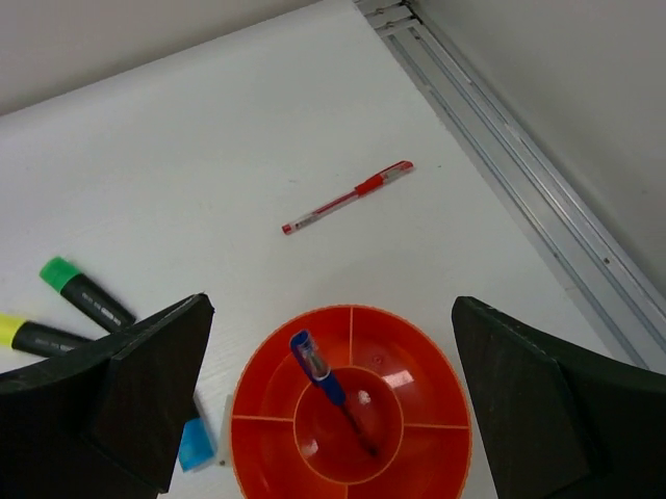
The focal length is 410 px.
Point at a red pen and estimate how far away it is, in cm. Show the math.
Pixel: (401, 168)
Edges: (283, 229), (411, 163)
Apparent span = sqrt((411 - 283)^2 + (229 - 163)^2) = 144 px
True span ≈ 14.8 cm
Distance from the camera = focal length * true span / apparent span = 410 * 14.8 / 144 = 42.1 cm
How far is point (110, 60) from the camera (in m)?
0.494
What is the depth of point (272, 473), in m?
0.266
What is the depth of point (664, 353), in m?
0.362
